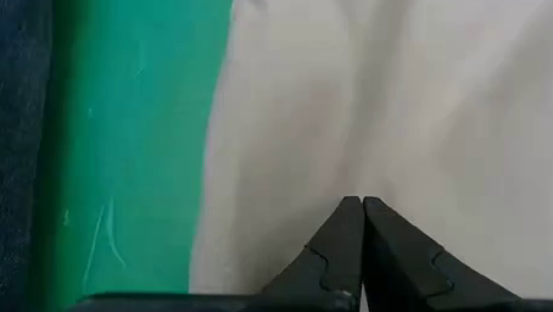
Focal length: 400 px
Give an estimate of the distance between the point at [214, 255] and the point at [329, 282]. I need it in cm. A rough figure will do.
7

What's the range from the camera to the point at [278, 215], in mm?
125

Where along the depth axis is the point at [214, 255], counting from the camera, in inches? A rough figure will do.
5

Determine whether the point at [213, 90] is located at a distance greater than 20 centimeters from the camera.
nope

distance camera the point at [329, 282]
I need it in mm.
61

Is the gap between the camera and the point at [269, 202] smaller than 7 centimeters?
nope

